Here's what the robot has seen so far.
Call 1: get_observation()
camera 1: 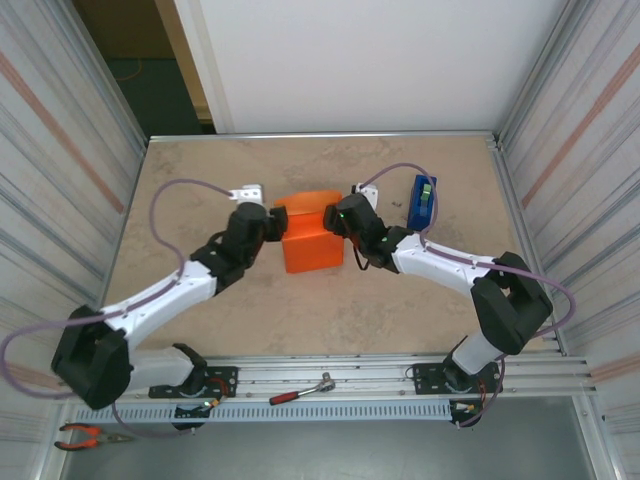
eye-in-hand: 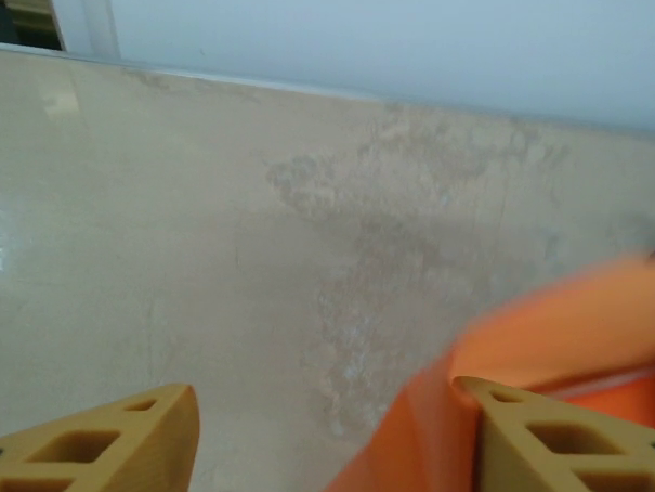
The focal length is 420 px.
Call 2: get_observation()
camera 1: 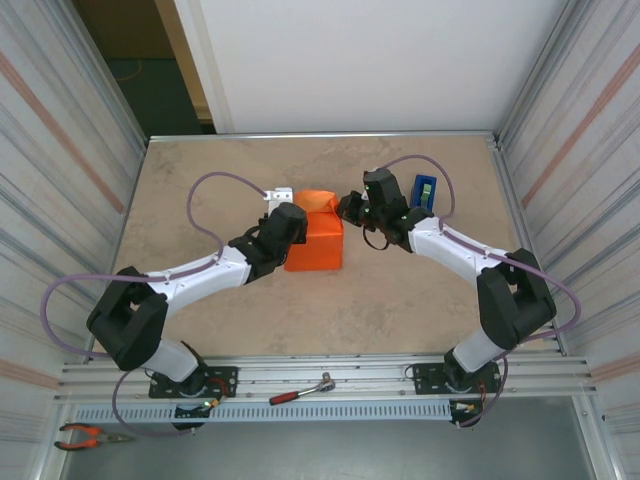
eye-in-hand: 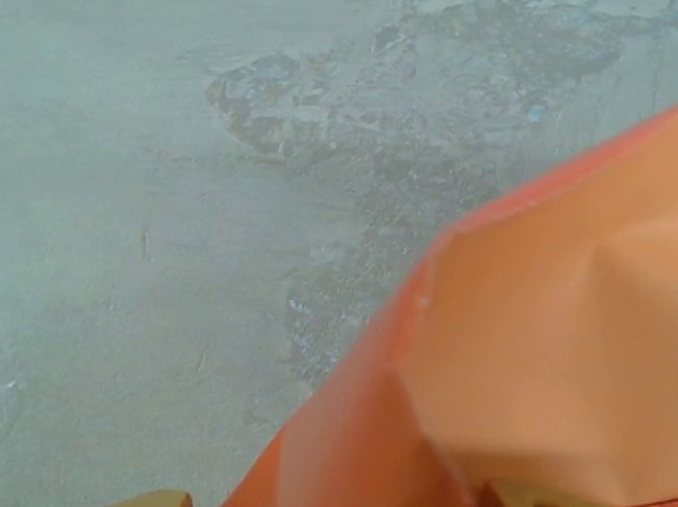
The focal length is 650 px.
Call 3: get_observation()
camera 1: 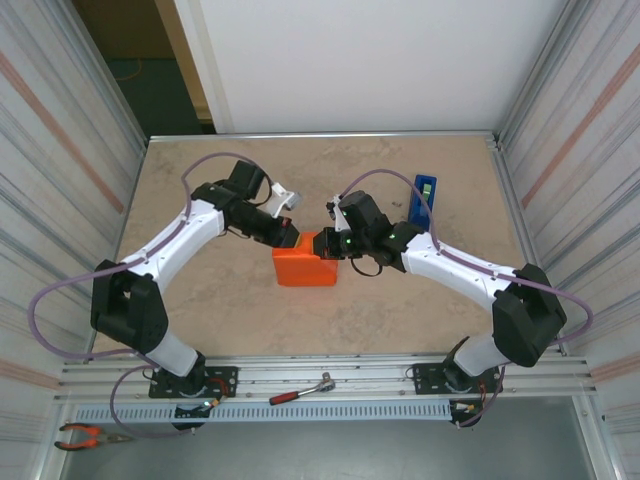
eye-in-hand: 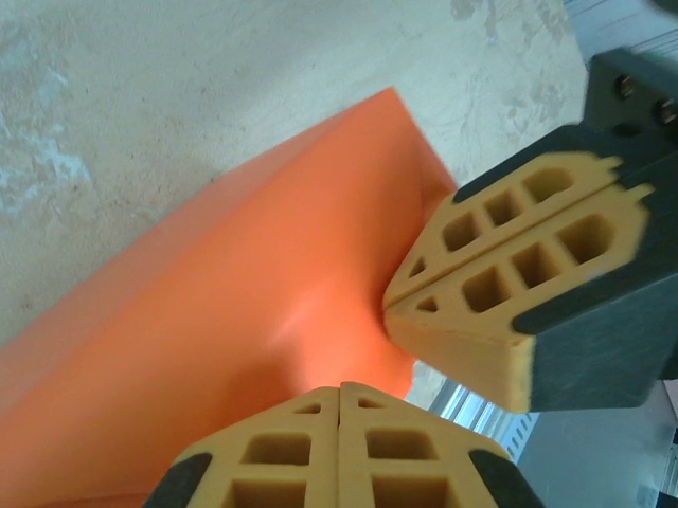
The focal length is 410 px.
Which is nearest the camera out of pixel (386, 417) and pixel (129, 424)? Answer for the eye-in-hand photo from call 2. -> Pixel (386, 417), by the look of it.
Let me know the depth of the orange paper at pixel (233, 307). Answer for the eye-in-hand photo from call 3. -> 4 inches.
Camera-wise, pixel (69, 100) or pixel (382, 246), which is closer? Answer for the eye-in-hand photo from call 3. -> The closer one is pixel (382, 246).
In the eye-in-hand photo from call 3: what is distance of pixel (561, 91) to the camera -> Approximately 20 inches.
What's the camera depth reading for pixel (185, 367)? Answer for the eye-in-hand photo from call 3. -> It's about 3 inches away.
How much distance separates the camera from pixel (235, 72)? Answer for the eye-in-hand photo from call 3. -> Close to 10 inches.
